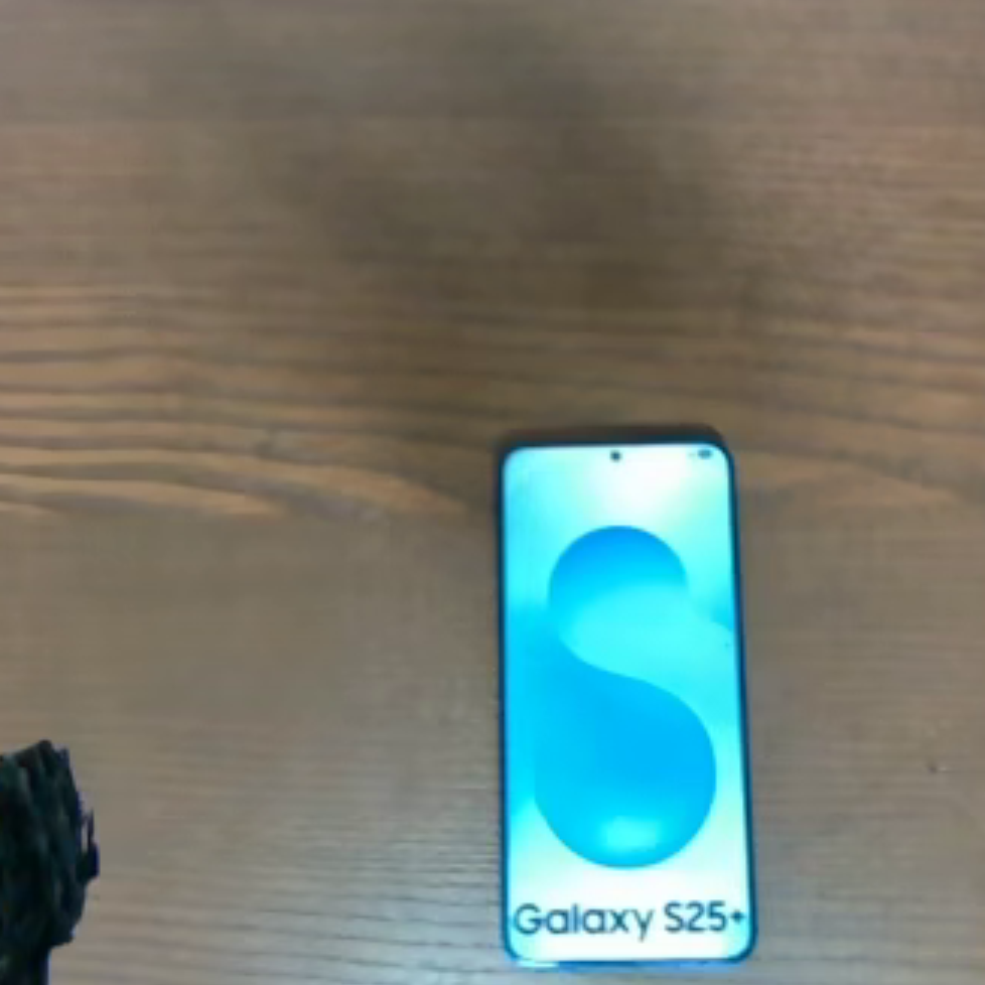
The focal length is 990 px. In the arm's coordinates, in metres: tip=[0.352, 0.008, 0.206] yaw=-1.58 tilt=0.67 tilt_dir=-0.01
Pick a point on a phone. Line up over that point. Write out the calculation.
Phone: pixel (626, 729)
Spot straight below the gripper: (536, 746)
Error right in the image ≈ 0.027 m
Error up in the image ≈ 0.005 m
Image right, in the arm's axes = (cos(yaw), sin(yaw)) = (cos(-1.58), sin(-1.58)) = (-0.009, -1.000)
Image up, in the arm's axes = (-sin(yaw), cos(yaw)) = (1.000, -0.009)
Move = error right * image right + error up * image up = 0.027 * (-0.009, -1.000) + 0.005 * (1.000, -0.009) = (0.005, -0.027) m
Target = tip + move = (0.352, 0.008) + (0.005, -0.027) = (0.357, -0.019) m
Distance to move = sqrt(0.005^2 + (-0.027)^2) = 0.027 m
Lined up before moving (within 0.02 m)? 0.027 >= 0.02, so no
